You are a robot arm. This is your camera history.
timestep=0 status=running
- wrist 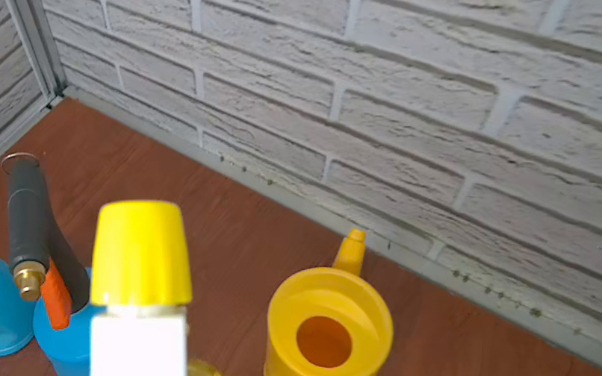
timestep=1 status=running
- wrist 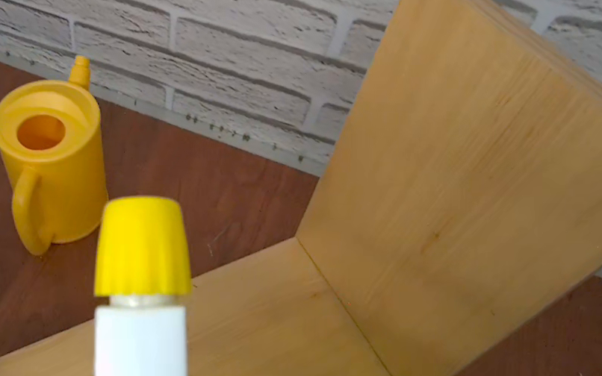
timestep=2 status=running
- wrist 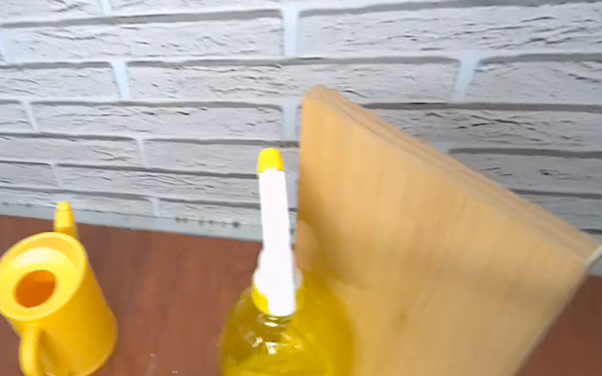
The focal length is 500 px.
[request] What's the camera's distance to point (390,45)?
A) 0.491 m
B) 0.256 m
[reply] A
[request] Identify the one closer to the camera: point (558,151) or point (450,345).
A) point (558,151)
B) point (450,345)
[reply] B
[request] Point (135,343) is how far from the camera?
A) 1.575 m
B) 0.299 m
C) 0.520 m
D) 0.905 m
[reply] C
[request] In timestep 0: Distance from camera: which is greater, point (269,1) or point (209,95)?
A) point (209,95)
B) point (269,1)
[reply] A
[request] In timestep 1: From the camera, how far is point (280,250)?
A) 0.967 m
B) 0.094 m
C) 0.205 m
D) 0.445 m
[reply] D
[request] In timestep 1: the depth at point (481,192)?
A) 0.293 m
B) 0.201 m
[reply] A
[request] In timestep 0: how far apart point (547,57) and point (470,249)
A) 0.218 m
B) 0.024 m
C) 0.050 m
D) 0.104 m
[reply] A
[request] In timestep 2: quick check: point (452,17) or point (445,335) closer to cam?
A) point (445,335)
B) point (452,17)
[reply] A
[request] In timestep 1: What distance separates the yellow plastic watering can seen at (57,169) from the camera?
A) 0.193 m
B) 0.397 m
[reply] B
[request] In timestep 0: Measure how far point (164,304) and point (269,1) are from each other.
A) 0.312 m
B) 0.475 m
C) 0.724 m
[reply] B
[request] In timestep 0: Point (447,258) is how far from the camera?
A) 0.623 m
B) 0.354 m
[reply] A
